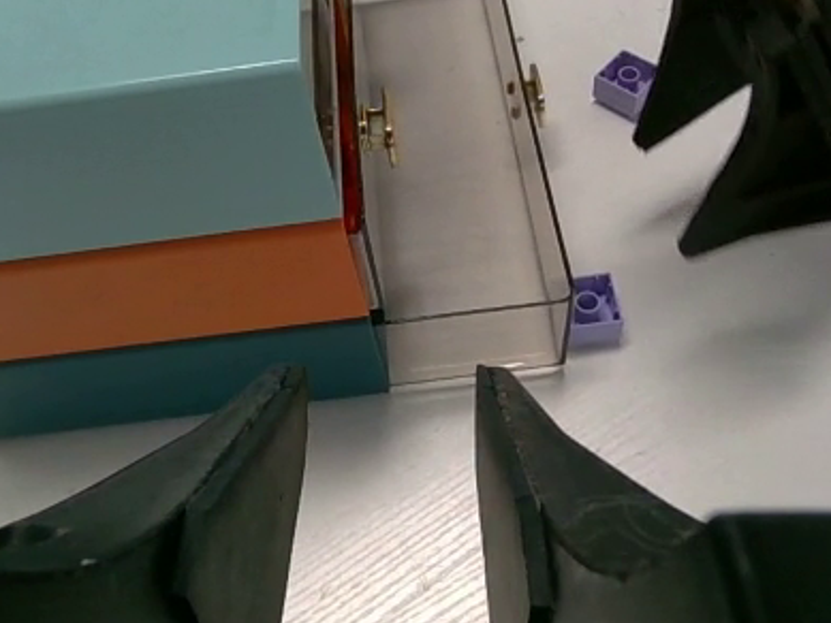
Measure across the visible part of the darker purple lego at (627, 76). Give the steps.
True size ≈ 3.9 cm
Edge pixels: (611, 109), (638, 55)
Size in the image = √((638 − 611)² + (109 − 55)²) = 60 px
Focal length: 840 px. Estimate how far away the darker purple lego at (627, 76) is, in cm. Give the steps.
Distance from the camera = focal length × true size / size in the image = 840 × 3.9 / 60 = 54.6 cm
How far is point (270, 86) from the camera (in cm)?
25.6
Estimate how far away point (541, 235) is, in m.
0.486
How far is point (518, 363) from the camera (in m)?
0.453
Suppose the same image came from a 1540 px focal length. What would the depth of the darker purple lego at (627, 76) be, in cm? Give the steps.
Distance from the camera = focal length × true size / size in the image = 1540 × 3.9 / 60 = 100.1 cm
